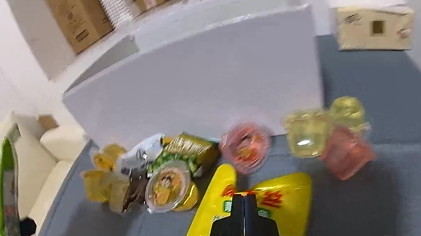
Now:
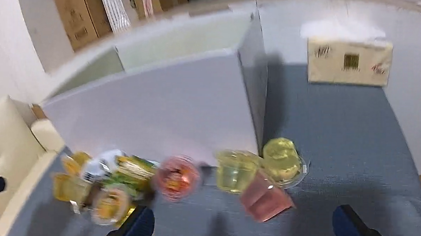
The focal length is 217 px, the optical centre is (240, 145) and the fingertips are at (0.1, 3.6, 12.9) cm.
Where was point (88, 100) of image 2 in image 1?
[116, 82]
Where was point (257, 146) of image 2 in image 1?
[322, 107]
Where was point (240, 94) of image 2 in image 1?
[307, 49]
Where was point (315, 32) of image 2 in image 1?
[340, 2]
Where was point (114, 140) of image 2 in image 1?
[150, 126]
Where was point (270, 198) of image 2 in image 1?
[355, 152]
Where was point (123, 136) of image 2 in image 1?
[161, 118]
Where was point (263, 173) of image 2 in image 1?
[344, 128]
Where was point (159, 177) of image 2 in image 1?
[228, 147]
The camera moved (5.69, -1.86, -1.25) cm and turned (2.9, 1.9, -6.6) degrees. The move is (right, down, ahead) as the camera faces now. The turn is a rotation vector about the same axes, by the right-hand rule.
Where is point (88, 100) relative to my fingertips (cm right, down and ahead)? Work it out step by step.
Same point in image 1: (116, 82)
Lens distortion: too large to triangulate
Depth ≈ 17.8 cm
Right of the camera ≈ -15.7 cm
Down from the camera ≈ -4.6 cm
From the fingertips = (right, down, depth) - fingertips = (-15.7, -4.6, 17.8) - (0.1, 3.6, 12.9) = (-15.8, -8.2, 4.9) cm
Between the fingers? no
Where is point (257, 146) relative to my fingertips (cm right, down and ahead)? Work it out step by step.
Same point in image 1: (322, 107)
Lens distortion: too large to triangulate
Depth ≈ 19.9 cm
Right of the camera = (x - centre x) × depth / focal length = (257 - 240) × 19.9 / 217 = 1.6 cm
Down from the camera = (y - centre y) × depth / focal length = (146 - 145) × 19.9 / 217 = 0.1 cm
From the fingertips = (right, down, depth) - fingertips = (1.6, 0.1, 19.9) - (0.1, 3.6, 12.9) = (1.5, -3.5, 7.0) cm
Between the fingers? no
